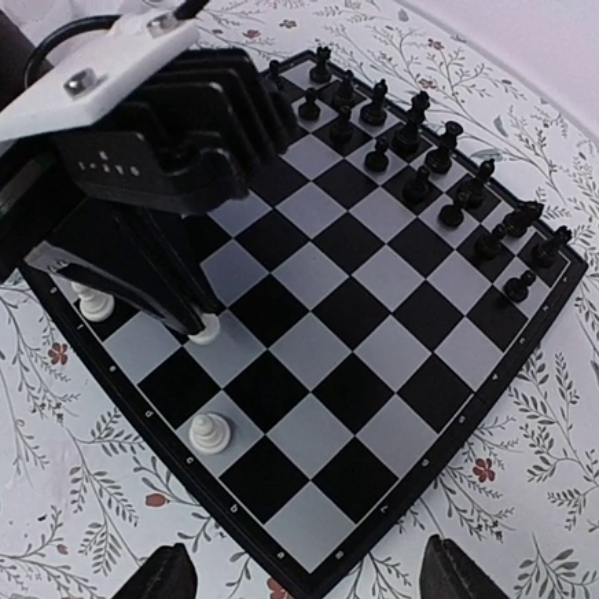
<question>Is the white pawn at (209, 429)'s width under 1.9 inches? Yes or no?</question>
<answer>Yes</answer>
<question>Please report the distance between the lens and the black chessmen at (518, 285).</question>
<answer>Around 10.2 inches</answer>
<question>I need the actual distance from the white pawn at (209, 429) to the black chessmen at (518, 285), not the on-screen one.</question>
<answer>Around 7.6 inches</answer>
